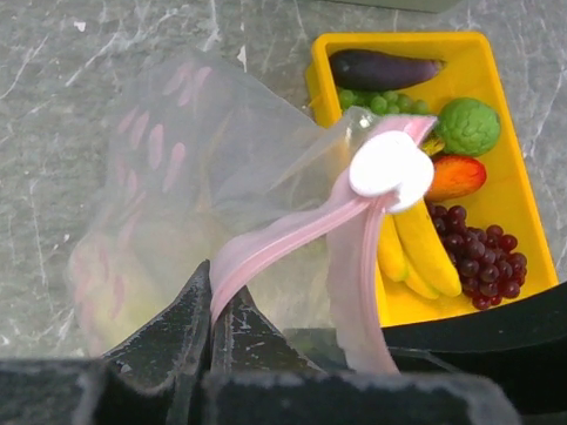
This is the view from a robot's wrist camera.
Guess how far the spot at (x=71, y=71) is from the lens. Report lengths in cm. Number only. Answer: 50
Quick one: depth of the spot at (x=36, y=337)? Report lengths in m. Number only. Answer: 0.44
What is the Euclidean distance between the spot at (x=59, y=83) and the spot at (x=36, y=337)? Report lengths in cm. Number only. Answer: 25
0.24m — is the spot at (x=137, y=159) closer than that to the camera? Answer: no
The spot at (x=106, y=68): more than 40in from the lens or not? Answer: no
